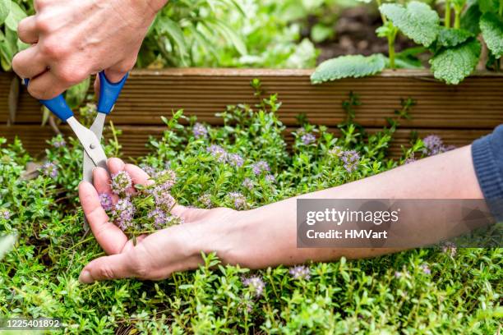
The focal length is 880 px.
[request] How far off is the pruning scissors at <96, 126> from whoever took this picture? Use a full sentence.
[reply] Along the camera's viewing axis, the pruning scissors at <96, 126> is 0.939 m out.
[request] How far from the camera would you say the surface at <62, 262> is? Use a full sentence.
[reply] The camera sees the surface at <62, 262> at a depth of 0.887 m.
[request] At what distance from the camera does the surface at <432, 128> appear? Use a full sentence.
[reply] The surface at <432, 128> is at a depth of 1.094 m.
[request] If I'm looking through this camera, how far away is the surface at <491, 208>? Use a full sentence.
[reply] The camera is separated from the surface at <491, 208> by 0.794 m.
